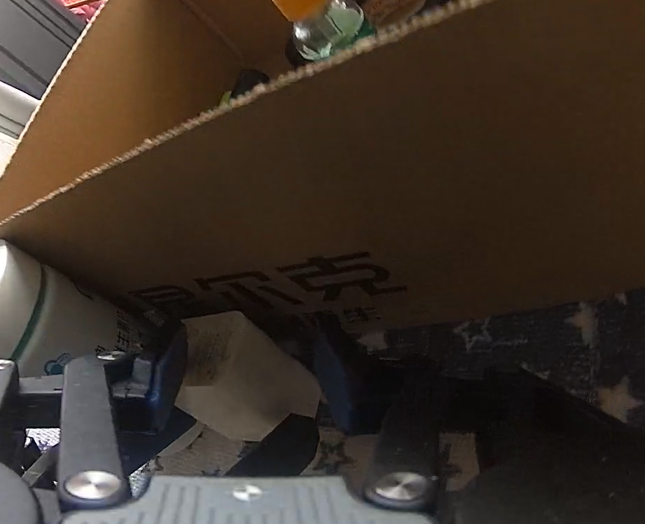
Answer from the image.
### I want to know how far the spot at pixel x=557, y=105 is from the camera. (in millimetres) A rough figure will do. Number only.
90

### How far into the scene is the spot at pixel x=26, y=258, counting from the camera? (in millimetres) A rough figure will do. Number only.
176

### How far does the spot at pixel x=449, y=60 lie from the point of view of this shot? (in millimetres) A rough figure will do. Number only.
85

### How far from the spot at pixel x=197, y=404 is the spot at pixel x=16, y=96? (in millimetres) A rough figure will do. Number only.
1220

